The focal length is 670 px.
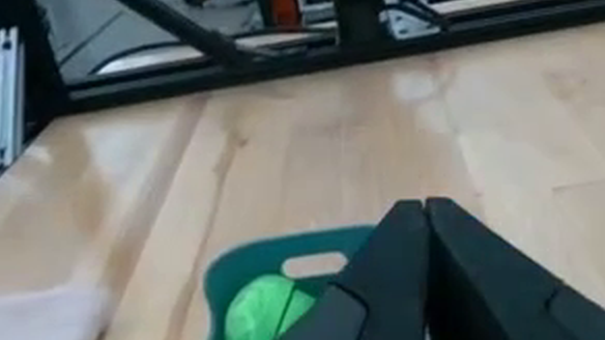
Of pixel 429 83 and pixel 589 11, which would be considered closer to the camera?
pixel 429 83

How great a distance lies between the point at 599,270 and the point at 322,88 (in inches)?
14.91

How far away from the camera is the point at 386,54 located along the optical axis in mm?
714

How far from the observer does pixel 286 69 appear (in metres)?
0.727

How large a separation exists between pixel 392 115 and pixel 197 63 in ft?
0.880

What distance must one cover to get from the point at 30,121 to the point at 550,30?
22.28 inches

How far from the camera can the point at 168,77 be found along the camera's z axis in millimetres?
747

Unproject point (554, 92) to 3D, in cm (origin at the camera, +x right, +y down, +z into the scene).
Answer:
(21.7, -6.7, 56.0)

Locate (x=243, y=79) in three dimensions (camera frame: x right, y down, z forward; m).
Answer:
(-0.063, -0.099, 0.734)

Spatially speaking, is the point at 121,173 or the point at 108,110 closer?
the point at 121,173

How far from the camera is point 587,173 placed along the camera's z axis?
0.442 metres

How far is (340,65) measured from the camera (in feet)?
2.375

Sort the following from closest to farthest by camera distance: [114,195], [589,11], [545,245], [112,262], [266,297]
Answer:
[266,297] < [545,245] < [112,262] < [114,195] < [589,11]

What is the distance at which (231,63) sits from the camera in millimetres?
733

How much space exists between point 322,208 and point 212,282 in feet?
0.511

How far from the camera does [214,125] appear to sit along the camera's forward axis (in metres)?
0.651

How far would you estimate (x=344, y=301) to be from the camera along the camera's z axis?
7.0cm

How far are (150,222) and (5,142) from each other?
0.834 feet

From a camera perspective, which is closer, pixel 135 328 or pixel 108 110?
pixel 135 328

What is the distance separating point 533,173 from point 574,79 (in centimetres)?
16.1

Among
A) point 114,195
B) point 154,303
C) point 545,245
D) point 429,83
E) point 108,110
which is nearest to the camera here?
point 545,245

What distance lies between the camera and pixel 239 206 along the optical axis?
0.503 meters

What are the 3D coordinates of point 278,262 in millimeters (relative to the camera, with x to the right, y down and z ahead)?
(-11, 46, 348)
